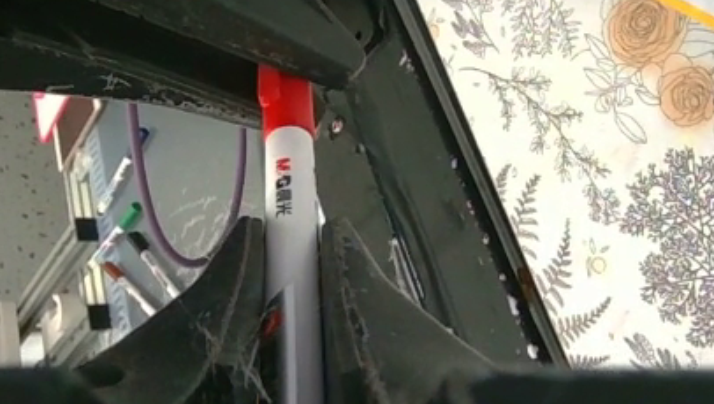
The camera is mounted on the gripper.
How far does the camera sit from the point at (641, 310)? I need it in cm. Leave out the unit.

36.6

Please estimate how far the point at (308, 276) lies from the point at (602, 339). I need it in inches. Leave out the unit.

11.3

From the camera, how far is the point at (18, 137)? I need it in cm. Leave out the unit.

232.4

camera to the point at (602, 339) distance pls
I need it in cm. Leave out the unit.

38.0

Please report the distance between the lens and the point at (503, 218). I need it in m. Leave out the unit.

0.427

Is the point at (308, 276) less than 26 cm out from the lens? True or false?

True

